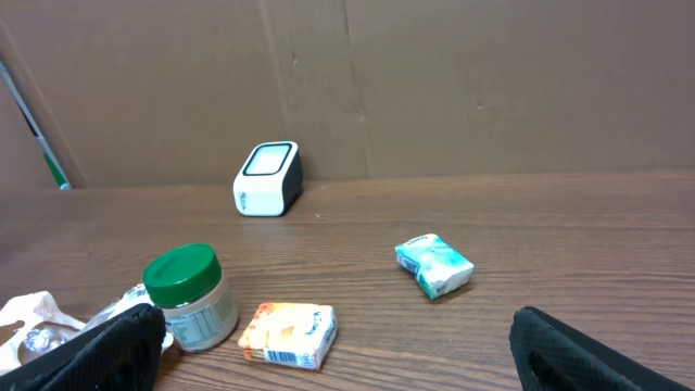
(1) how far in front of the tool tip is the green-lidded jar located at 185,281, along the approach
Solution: The green-lidded jar located at 185,281 is 17.2 cm ahead.
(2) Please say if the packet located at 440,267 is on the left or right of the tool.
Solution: The packet located at 440,267? right.
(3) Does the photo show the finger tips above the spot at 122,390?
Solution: Yes.
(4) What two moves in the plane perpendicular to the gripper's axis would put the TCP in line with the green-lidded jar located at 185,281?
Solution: Go 13.9 cm left and 12.4 cm down.
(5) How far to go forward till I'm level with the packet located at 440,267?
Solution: Looks like 21.4 cm.
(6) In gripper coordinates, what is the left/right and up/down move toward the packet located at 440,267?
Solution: It's 9.3 cm right and 13.8 cm down in the gripper's frame.
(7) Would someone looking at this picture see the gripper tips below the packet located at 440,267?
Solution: Yes.
